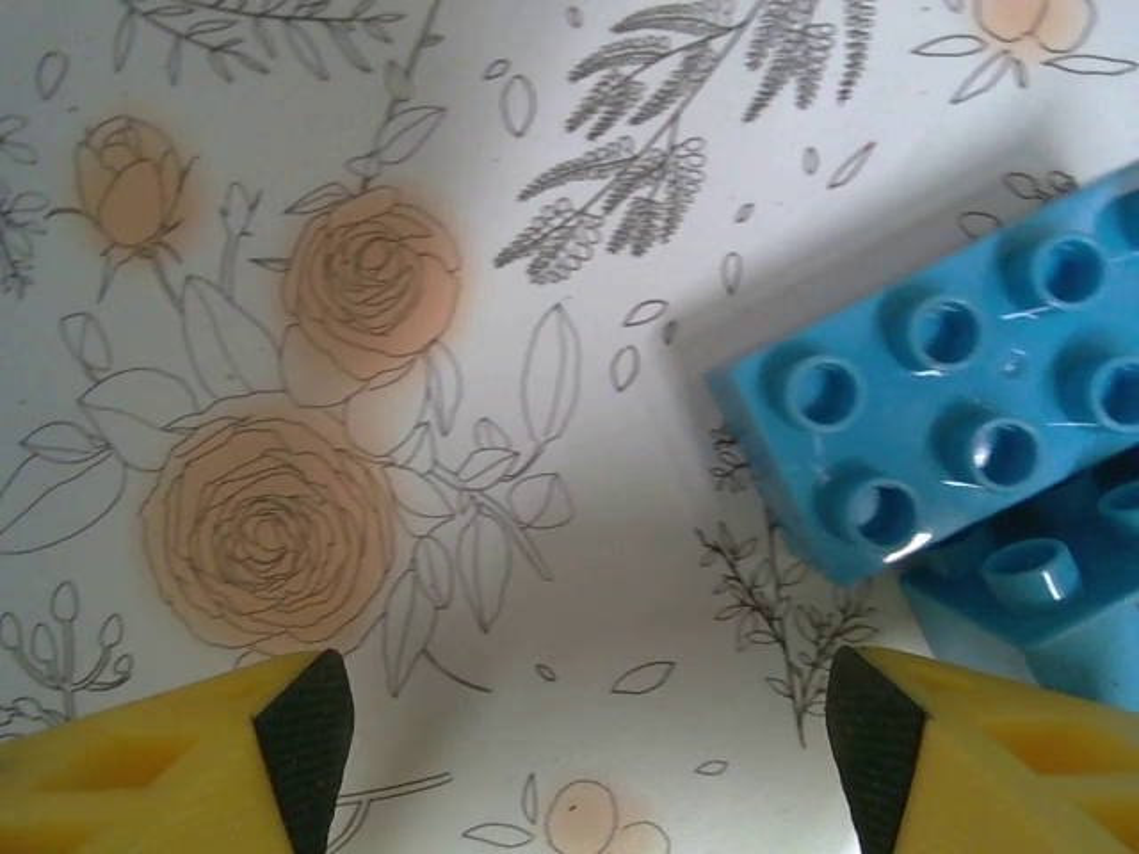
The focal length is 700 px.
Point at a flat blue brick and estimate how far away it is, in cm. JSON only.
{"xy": [944, 410], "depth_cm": 8.4}
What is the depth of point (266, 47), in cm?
10.3
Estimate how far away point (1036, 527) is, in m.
0.09
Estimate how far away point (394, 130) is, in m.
0.10
